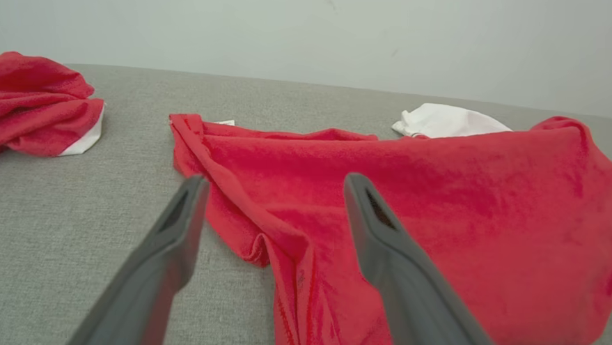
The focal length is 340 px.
[request] Assess if the garment located at (448, 206) is at a larger distance from the camera than the surface at (386, 28). Answer yes or no.
[reply] No
[request] How far is the surface at (280, 275) from where the picture was taken? Reply in plain English.
[reply] By my estimate, the surface at (280, 275) is 19 centimeters from the camera.
[request] Of the surface at (317, 291) and the surface at (563, 190), is the latter farther from the camera? Answer yes or no.
[reply] Yes
[request] For this image, is the camera closer to the surface at (390, 194) or not, when compared with the surface at (553, 50)? Answer yes or no.
[reply] Yes
[request] Depth estimate for the surface at (311, 198), please. Reply in plain English.
[reply] The surface at (311, 198) is at a depth of 26 centimeters.
[request] Between the surface at (563, 190) and the garment located at (448, 206), what's the distance? Reply in plain English.
[reply] Measured point to point, the surface at (563, 190) and the garment located at (448, 206) are 9 centimeters apart.
